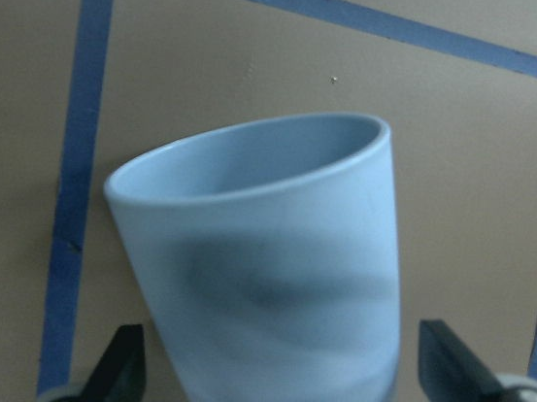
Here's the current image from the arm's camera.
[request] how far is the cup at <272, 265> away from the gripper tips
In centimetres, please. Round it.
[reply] approx 4 centimeters
